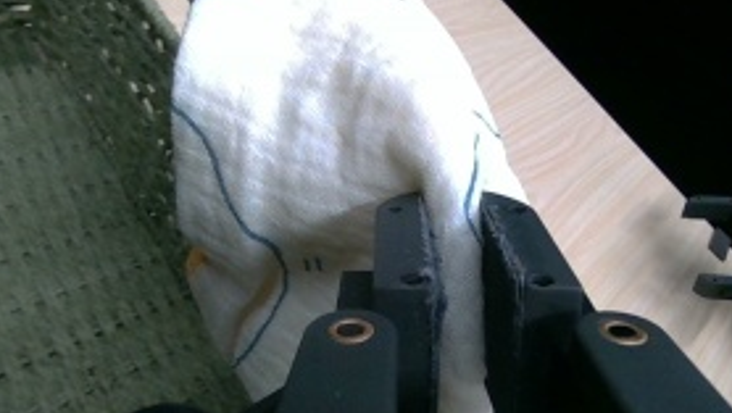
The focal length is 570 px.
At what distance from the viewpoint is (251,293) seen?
142 mm

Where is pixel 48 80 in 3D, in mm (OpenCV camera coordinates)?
(-175, -70, 324)

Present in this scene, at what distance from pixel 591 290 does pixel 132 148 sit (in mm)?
343

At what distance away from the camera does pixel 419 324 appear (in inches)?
3.08

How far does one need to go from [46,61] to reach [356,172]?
28.6cm

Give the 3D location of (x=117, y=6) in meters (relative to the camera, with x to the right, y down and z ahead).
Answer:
(-0.105, -0.085, 0.245)

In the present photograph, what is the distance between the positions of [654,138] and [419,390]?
79.8 centimetres

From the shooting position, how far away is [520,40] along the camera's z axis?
63.9cm

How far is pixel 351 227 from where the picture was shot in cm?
12.2

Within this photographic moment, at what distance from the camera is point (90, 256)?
27.9cm

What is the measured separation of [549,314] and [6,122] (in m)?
0.311

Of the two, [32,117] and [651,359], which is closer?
[651,359]

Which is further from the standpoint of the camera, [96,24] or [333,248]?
[96,24]

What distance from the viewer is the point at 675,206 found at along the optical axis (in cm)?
57.9

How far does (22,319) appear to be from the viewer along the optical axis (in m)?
0.252

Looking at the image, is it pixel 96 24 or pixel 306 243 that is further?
pixel 96 24

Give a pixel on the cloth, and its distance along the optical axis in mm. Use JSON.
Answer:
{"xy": [319, 111], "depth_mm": 122}

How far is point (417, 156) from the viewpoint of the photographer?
0.107 metres
